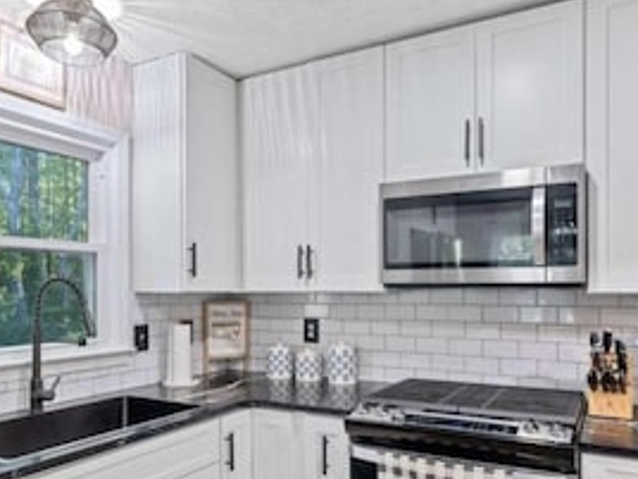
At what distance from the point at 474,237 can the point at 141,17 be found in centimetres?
157

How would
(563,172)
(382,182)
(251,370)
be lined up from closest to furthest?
(563,172)
(382,182)
(251,370)

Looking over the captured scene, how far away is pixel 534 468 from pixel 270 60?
209 cm

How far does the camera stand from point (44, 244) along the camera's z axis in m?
2.47

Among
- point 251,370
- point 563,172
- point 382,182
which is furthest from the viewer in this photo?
point 251,370

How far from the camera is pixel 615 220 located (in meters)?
2.16

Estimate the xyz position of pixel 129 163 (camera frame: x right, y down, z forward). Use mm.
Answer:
(-904, -337, 2839)

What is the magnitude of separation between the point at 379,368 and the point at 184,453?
110cm

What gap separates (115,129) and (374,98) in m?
1.18

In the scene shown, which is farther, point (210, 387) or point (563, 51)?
point (210, 387)

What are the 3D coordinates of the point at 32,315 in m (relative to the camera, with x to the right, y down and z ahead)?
(-1.20, 0.33, 2.40)

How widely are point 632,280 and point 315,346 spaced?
1.50m

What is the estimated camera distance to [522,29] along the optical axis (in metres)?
2.39

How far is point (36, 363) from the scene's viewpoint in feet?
7.06

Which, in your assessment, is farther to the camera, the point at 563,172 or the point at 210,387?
the point at 210,387

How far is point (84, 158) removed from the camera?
2748mm

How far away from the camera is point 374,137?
265cm

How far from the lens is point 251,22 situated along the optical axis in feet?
8.14

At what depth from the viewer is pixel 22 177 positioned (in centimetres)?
247

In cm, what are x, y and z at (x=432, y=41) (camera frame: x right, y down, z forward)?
(46, -79, 256)

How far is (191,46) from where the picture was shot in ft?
8.86

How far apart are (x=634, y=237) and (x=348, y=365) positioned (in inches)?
52.4

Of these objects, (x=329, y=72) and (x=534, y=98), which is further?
(x=329, y=72)
